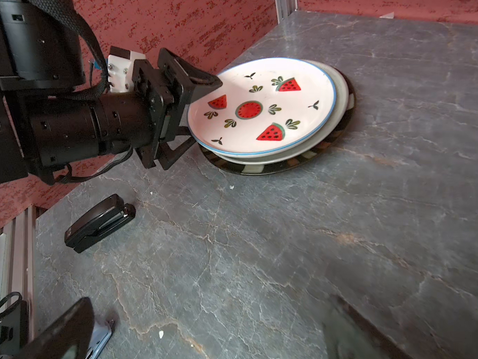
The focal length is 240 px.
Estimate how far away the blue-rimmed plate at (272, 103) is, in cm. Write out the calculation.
True size ~ 20.1 cm
Edges: (191, 131), (333, 83)
Apparent size = sqrt((333 - 191)**2 + (131 - 83)**2) = 150 px
Depth = focal length * true size / apparent size = 240 * 20.1 / 150 = 32.2 cm
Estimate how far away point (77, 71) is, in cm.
19.2
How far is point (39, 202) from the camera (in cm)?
50.4
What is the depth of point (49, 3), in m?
0.164
